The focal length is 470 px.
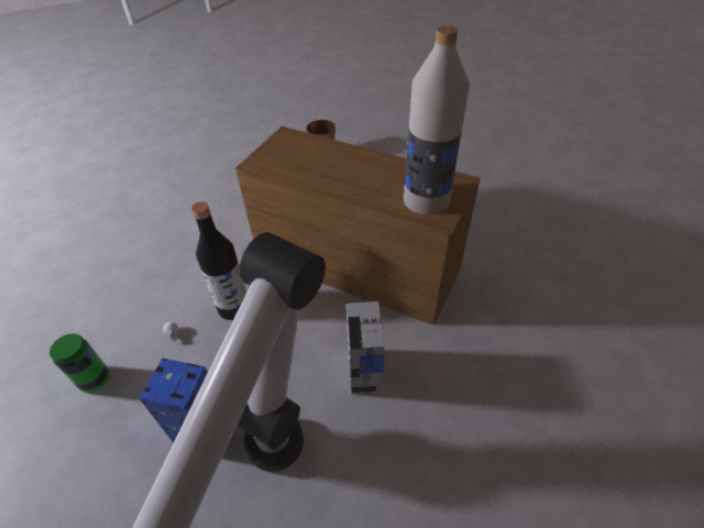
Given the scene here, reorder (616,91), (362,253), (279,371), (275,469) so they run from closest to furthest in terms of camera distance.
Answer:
1. (279,371)
2. (275,469)
3. (362,253)
4. (616,91)

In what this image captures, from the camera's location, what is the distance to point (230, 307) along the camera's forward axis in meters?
1.017

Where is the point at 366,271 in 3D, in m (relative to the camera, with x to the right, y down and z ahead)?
(0.032, 0.015, 1.005)

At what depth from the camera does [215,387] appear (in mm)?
568

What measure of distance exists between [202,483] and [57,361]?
1.550 feet

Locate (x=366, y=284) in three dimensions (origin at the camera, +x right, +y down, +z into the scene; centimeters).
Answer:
(3.3, 4.5, 103.7)

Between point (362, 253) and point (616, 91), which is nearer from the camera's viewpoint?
point (362, 253)

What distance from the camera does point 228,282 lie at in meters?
0.961

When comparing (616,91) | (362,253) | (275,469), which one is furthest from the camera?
(616,91)

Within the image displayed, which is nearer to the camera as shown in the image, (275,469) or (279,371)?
(279,371)

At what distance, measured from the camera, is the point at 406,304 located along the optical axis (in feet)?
3.348

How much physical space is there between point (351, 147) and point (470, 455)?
660mm

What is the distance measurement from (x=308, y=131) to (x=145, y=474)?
0.968 metres

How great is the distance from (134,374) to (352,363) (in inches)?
18.51

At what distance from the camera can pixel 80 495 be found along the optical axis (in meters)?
0.805

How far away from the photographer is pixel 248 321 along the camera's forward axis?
0.588 meters

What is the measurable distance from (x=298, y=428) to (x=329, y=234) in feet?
1.269

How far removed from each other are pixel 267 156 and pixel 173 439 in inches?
23.03

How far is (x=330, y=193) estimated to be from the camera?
914mm

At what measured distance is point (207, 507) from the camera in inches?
30.99

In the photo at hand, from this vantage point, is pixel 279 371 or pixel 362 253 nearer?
pixel 279 371

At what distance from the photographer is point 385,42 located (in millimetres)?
2056

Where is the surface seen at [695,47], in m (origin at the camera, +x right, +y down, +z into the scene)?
(1.436, -0.903, 1.947)
